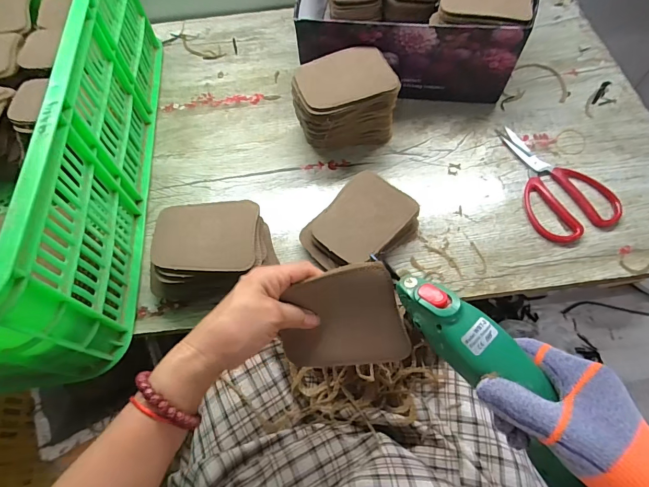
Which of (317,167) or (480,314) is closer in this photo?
(480,314)

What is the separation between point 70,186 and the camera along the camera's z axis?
37.0 centimetres

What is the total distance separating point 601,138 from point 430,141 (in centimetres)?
24.2

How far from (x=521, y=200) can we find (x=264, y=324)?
0.385 metres

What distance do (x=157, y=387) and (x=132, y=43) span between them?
1.724 feet

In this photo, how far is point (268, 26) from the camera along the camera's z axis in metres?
0.715

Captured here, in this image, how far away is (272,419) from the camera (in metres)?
0.422

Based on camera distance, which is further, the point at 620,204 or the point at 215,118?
the point at 215,118

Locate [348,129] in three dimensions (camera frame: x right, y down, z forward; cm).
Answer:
(3.3, -15.5, 51.2)

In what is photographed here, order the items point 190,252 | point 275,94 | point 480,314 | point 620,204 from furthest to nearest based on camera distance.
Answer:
point 275,94
point 620,204
point 190,252
point 480,314

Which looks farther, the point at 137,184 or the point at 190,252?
the point at 137,184

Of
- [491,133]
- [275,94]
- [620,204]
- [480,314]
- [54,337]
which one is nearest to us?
[480,314]

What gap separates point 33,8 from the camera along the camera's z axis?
1.924ft

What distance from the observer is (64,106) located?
14.00 inches

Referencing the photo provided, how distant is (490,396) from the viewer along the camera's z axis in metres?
0.242

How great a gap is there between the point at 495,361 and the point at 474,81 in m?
0.443

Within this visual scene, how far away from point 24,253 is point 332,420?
0.333m

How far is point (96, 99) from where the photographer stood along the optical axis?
440 millimetres

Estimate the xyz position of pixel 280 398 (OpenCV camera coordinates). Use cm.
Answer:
(-5.0, 17.8, 43.3)

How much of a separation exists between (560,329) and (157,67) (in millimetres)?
993

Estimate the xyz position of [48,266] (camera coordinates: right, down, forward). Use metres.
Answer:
(-0.239, 0.020, 0.326)

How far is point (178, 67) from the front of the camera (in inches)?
26.38

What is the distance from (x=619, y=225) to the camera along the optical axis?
1.548ft
